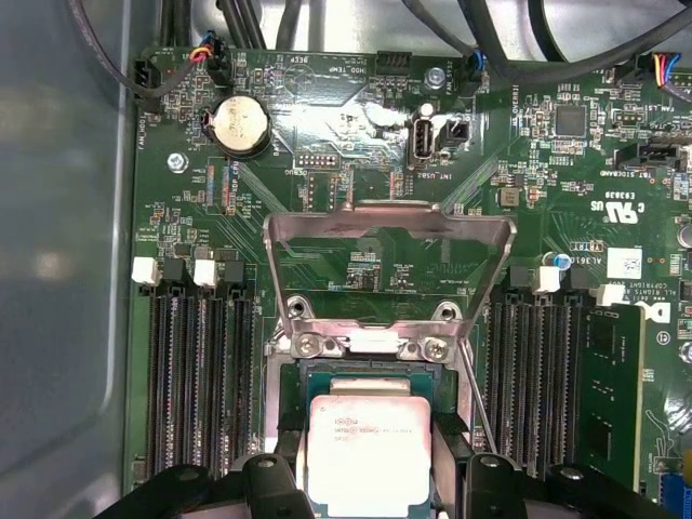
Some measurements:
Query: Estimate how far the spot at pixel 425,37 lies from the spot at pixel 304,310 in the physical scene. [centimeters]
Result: 12.1
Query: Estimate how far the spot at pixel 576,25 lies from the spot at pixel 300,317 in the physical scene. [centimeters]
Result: 16.4
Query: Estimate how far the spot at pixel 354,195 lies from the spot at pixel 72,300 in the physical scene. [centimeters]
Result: 10.0
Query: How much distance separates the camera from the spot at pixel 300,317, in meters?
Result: 0.159
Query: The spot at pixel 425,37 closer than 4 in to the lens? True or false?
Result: False.
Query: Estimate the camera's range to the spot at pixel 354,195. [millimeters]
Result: 161
